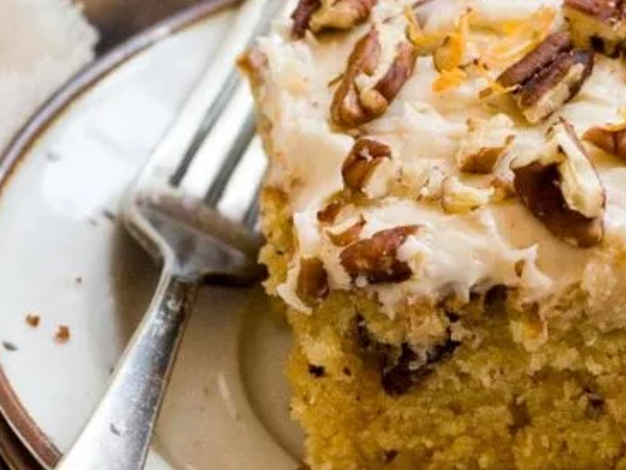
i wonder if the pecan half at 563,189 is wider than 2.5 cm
No.
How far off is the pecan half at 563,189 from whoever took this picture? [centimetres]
29.4 cm.
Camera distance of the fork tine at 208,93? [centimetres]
38.4 cm.
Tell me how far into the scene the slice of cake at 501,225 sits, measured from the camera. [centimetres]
29.8 cm.
